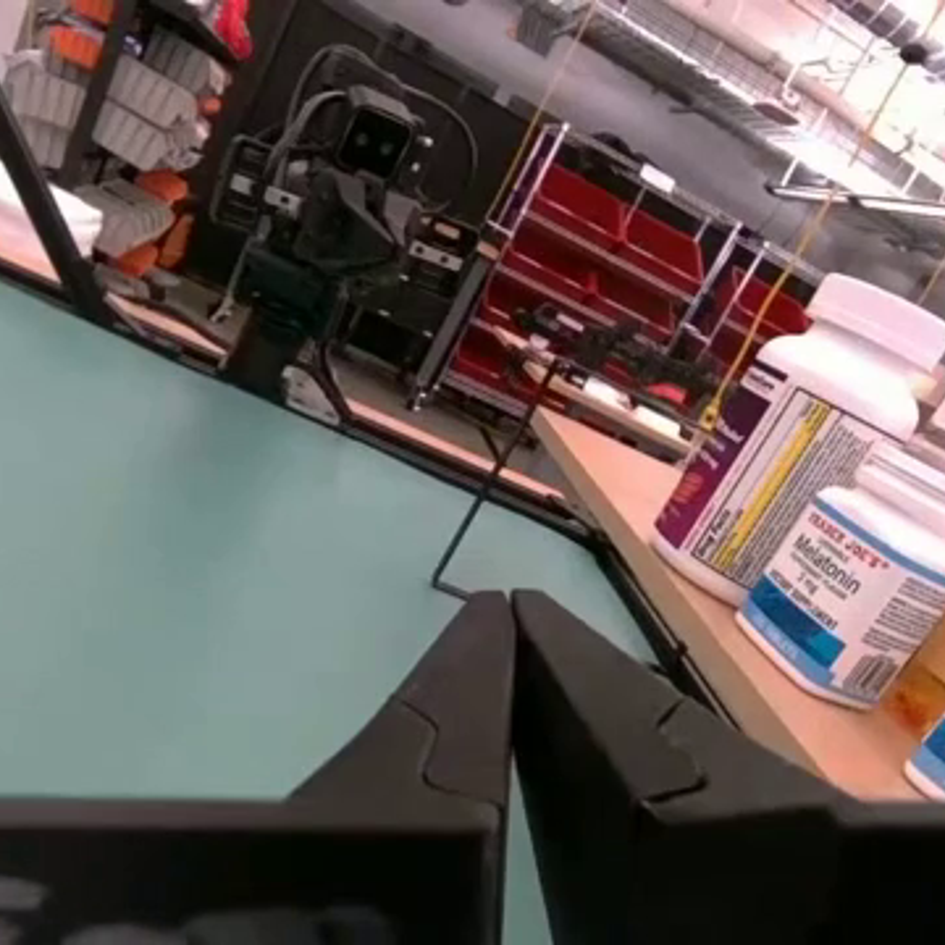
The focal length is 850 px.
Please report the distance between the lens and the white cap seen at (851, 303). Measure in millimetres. Somewhere near 313 mm.
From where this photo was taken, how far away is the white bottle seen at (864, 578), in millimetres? Approximately 271 mm.
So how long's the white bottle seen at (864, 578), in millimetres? Looks like 82 mm.
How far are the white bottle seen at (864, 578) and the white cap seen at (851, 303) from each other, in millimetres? About 107 mm apart.
